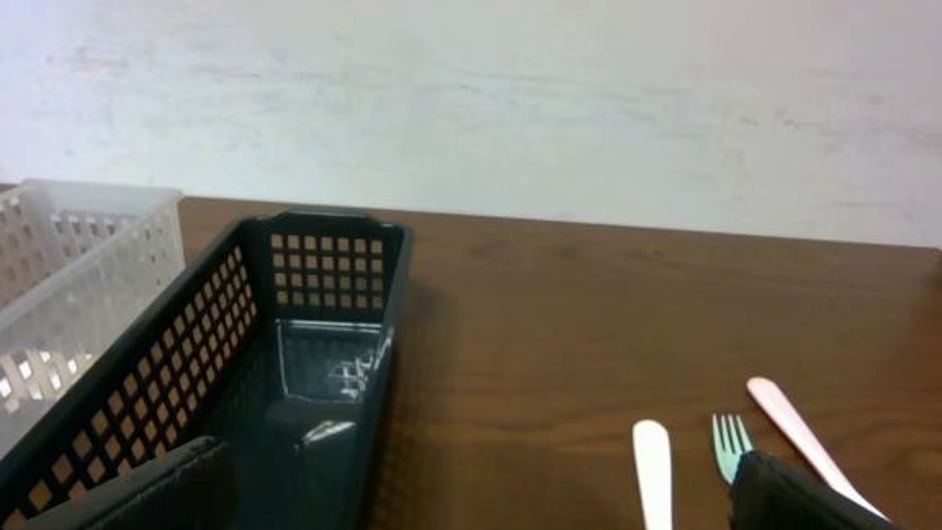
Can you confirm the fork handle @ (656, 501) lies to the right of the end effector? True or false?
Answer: True.
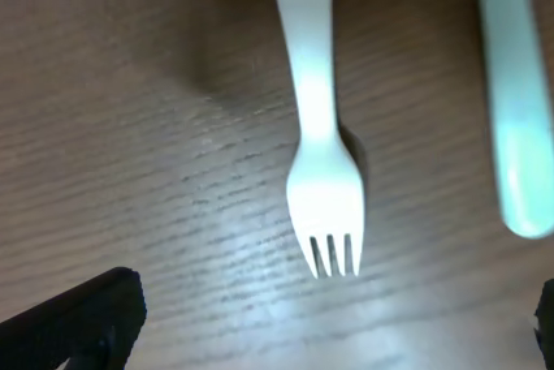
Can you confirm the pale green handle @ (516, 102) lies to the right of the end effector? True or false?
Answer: True.
